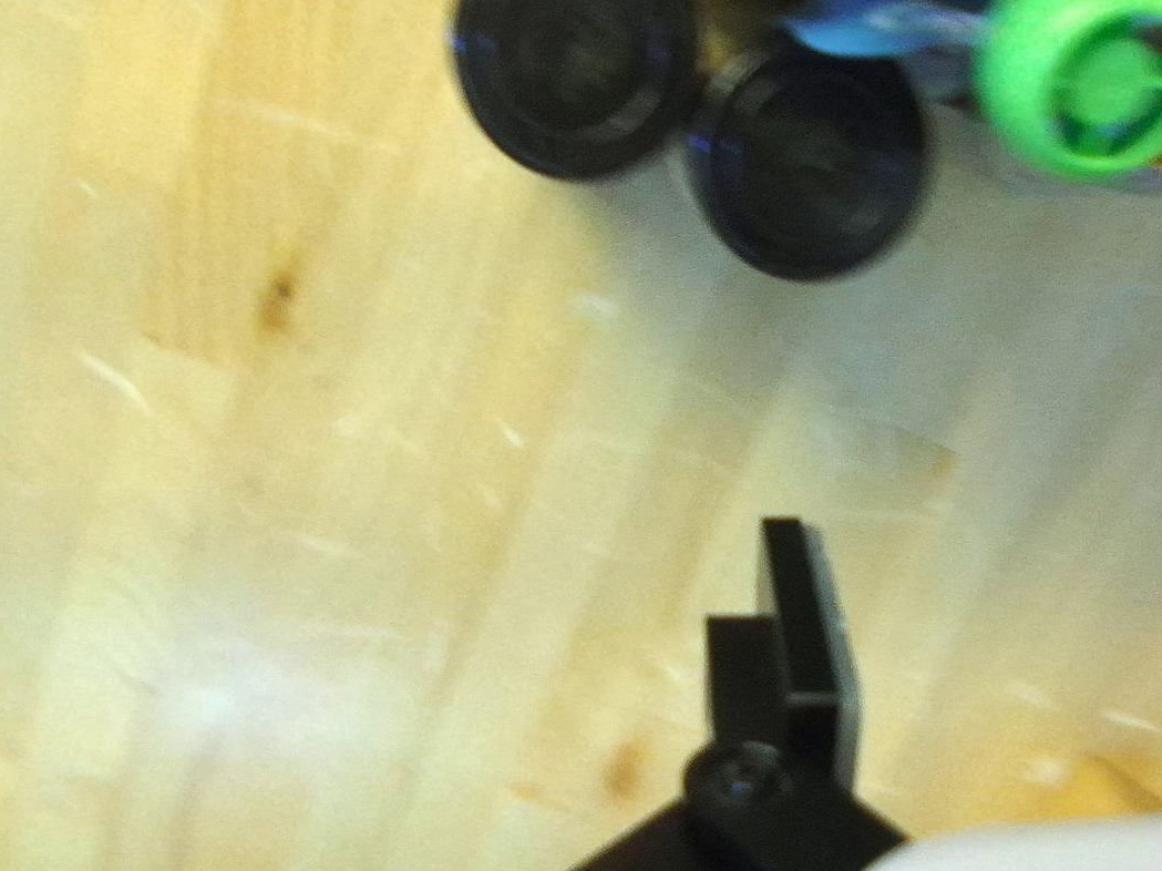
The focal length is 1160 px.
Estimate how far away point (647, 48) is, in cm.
20.3
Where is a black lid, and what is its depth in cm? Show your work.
Pixel: (576, 36)
Edges: (458, 73), (695, 73)
Size in the image = 695 - 458 = 237 px
Real size: about 4.1 cm
Distance = focal length * real size / size in the image = 1160 * 4.1 / 237 = 20.1 cm
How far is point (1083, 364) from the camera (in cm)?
34.1
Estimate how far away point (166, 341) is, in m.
0.321
